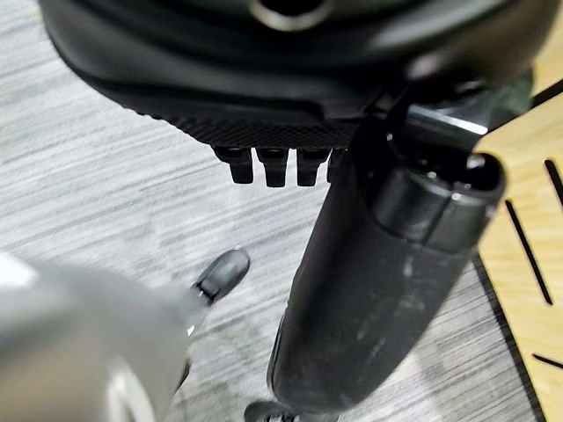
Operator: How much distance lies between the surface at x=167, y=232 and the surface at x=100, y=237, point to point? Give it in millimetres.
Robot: approx. 139 millimetres
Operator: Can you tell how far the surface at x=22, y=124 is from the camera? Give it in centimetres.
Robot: approx. 60.4 centimetres
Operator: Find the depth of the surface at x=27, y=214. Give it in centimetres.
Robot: approx. 57.5 centimetres
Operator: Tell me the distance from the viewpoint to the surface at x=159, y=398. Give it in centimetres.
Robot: approx. 19.9 centimetres
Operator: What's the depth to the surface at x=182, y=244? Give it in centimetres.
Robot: approx. 59.8 centimetres
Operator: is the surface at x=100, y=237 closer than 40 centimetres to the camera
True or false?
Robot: false
